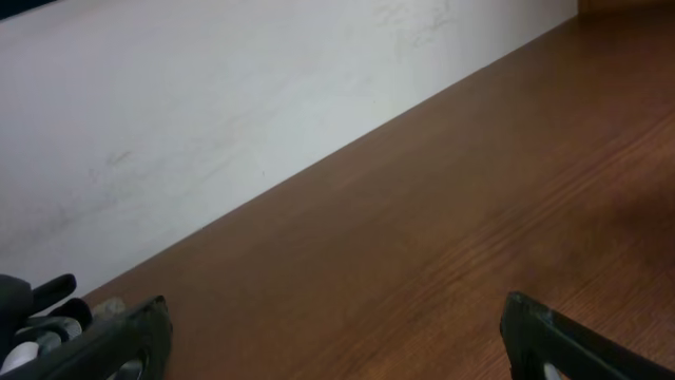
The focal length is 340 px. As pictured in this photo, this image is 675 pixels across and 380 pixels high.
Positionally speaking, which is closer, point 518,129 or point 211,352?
point 211,352

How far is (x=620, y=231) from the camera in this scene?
0.290 meters

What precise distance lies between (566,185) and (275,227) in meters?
0.374

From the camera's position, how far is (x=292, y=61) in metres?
0.599

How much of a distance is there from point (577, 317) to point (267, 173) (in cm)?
51.1

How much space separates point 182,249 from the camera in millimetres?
561

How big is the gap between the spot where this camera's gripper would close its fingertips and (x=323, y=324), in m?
0.247

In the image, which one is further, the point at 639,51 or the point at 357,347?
the point at 639,51

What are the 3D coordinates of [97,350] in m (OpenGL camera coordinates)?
(-0.048, -0.032, -0.067)

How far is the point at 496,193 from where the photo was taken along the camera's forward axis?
39.4 cm

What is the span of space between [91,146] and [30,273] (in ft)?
0.715

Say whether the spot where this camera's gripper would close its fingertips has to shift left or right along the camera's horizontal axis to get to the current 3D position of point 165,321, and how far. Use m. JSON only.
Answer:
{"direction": "left", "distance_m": 0.047}

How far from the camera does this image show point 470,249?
33.6cm

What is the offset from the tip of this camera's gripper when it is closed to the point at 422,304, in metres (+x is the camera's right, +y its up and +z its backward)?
(0.075, -0.067, -0.207)

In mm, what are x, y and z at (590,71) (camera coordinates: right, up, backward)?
(427, 203, -575)

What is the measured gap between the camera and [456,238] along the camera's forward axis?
1.173 feet

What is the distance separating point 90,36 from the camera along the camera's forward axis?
468 mm

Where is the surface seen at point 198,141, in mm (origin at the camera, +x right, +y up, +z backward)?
(-233, 81, -569)

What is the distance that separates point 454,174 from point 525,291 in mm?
212

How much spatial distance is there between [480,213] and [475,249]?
57 millimetres

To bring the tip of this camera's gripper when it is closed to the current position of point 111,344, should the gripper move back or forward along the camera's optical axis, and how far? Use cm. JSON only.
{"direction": "back", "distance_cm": 2.4}

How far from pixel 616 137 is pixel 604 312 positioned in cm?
26.0

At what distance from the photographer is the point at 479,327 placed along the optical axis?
0.265 meters

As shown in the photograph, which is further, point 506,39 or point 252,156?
point 506,39

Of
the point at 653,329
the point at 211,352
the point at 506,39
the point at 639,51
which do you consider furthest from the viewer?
the point at 506,39

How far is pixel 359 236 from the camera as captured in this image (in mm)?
420

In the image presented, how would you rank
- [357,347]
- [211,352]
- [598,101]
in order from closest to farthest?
[357,347] → [211,352] → [598,101]
